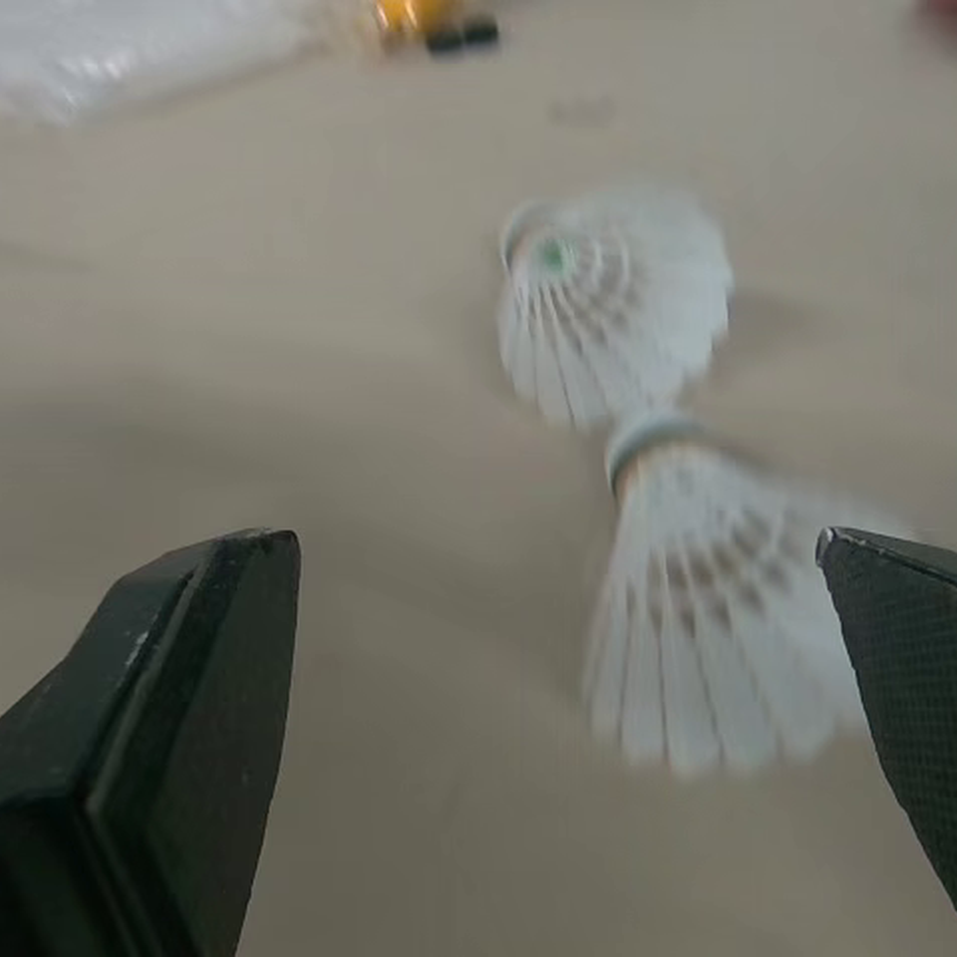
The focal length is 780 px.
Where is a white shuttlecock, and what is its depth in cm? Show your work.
Pixel: (621, 278)
Opposite edges: (500, 326), (733, 284)
Apparent span = √((733 - 500)² + (326 - 284)²) = 237 px
True span ≈ 7.7 cm
Depth = focal length · true span / apparent span = 780 · 7.7 / 237 = 25.3 cm
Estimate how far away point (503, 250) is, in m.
0.269
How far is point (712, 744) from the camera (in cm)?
15.8
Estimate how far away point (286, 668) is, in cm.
9.4
